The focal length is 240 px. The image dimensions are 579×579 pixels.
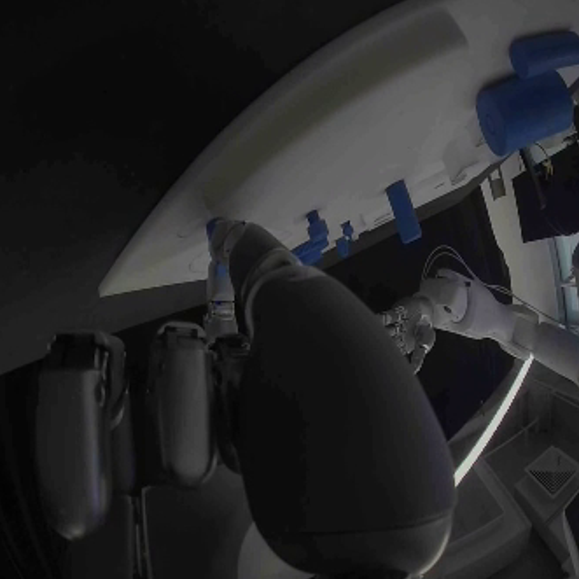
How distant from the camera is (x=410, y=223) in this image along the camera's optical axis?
0.160m

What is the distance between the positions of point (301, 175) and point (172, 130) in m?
0.052

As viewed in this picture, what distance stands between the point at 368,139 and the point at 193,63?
0.223 feet

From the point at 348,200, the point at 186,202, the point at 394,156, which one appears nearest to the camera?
the point at 186,202

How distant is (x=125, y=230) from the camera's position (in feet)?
0.325

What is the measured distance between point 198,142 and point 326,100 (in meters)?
0.048

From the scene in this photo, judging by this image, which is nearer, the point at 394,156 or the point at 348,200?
the point at 394,156

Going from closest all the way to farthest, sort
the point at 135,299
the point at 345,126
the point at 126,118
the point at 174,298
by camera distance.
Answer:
the point at 126,118 < the point at 345,126 < the point at 135,299 < the point at 174,298

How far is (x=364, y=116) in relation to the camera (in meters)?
0.072

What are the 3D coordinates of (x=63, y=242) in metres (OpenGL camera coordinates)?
(-0.102, 0.021, -0.075)

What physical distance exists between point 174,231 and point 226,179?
0.050m

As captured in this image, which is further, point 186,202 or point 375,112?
point 186,202

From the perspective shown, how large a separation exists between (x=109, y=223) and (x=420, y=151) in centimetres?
17.1

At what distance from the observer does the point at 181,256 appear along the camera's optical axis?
0.492ft

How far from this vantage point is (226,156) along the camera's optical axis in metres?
0.080

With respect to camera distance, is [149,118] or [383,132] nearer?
[149,118]

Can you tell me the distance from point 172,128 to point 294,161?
1.73 inches

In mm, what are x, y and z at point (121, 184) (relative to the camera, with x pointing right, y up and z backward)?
(-64, 35, -74)

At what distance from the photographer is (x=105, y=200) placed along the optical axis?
75 mm

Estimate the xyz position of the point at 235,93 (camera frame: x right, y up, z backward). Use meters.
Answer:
(-0.016, 0.053, -0.068)

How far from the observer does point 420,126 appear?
0.093 m

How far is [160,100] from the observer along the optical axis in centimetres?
5.5

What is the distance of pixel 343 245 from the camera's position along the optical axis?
0.370 meters
